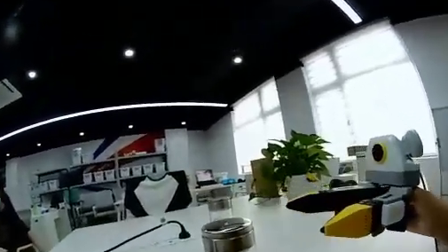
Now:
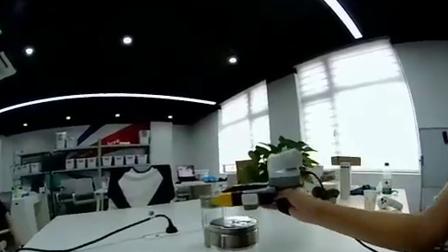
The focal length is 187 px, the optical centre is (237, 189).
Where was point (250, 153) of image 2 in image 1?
[263, 151]
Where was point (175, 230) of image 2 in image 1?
[188, 235]
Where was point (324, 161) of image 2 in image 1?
[339, 152]
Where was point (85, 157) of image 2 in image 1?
[103, 170]
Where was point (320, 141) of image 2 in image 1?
[333, 132]
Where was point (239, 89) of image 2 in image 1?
[248, 88]
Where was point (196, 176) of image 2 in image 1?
[215, 179]
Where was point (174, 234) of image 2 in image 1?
[187, 239]
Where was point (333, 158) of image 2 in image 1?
[349, 148]
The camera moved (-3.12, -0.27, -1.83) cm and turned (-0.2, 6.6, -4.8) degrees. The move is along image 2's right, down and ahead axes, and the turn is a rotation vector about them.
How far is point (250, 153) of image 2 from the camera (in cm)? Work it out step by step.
Same point in image 1: (263, 151)
Lens distortion: small
With the camera's turn undone = (263, 151) rotated by (0.2, -6.6, 4.8) degrees = (244, 152)
Disparity in x = 244 − 250 = -6 px, too small to triangulate
Depth ≈ 106.3 cm
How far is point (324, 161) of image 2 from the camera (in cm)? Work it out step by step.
Same point in image 1: (339, 152)
Lens distortion: too large to triangulate
Depth ≈ 239.4 cm
